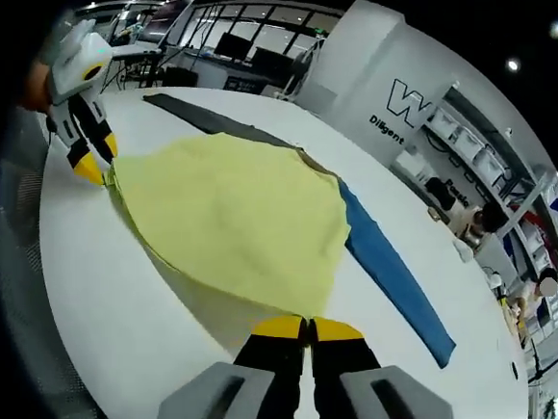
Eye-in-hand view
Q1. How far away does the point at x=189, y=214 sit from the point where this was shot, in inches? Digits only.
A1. 8.1

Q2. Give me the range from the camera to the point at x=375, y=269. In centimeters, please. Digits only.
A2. 27.6

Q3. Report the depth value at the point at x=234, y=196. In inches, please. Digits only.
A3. 9.8

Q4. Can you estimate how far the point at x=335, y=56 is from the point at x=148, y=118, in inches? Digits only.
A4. 99.8

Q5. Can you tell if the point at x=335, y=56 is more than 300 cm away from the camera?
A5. no

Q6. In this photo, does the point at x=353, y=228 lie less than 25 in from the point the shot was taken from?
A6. yes

